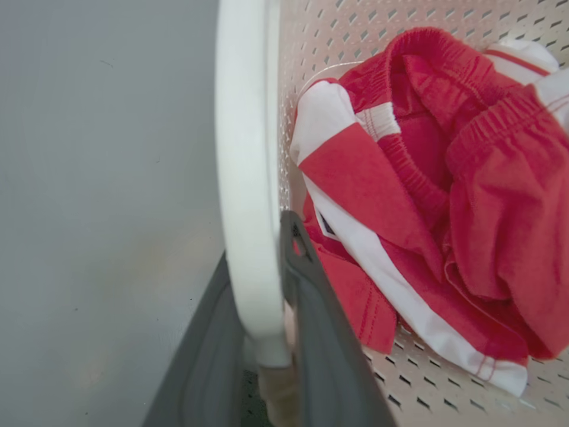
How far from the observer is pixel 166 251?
349 mm

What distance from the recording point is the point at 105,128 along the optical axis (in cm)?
33.7

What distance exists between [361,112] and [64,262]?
1.235ft

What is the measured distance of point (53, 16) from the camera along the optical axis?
322mm

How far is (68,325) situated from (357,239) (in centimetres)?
37.5

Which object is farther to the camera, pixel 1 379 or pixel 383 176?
pixel 1 379

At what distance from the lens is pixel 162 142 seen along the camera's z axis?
34.6 centimetres

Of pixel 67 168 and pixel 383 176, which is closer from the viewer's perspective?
pixel 383 176

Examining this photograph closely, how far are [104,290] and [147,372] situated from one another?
0.115 meters

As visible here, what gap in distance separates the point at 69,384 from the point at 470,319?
43.1cm

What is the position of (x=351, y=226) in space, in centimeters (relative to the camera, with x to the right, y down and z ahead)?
(3.4, 0.6, 15.2)

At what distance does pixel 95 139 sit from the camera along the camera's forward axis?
0.336 m

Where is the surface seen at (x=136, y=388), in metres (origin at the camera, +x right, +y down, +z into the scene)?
(-0.182, 0.218, 0.343)

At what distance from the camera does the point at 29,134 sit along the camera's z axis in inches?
12.77

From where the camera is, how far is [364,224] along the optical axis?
0.151m

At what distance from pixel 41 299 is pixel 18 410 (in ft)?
0.462

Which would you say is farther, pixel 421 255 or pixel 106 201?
pixel 106 201

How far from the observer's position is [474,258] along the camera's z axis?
0.467ft

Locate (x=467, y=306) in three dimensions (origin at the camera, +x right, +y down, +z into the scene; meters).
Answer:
(0.094, 0.048, 0.154)

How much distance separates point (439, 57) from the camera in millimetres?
162

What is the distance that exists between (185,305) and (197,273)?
0.136ft
